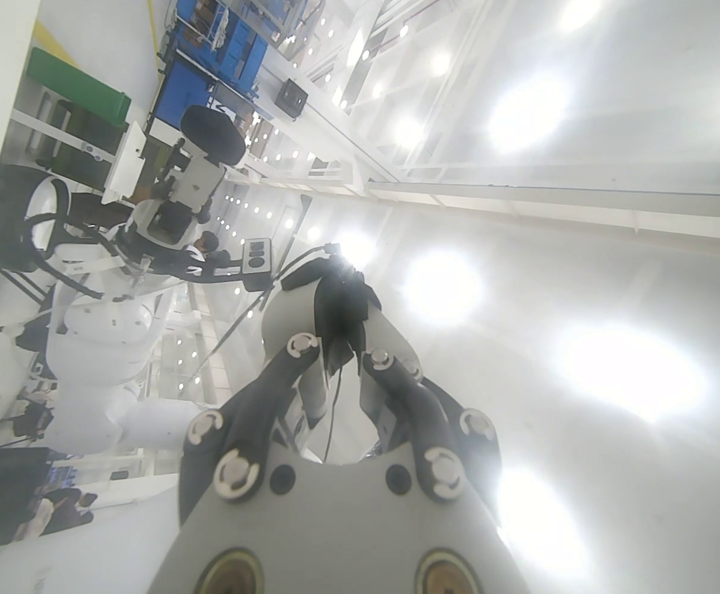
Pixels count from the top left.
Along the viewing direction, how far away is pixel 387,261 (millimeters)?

Roughly 4913 millimeters from the viewpoint.

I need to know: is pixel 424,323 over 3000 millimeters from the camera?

Yep

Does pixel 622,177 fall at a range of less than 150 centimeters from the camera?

Nope

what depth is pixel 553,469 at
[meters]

Its depth is about 3.005 meters.

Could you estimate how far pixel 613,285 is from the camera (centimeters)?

Pixel 613,285 sits about 306.1 centimeters away.

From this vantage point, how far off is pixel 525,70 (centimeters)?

I'd say 370.3 centimeters.

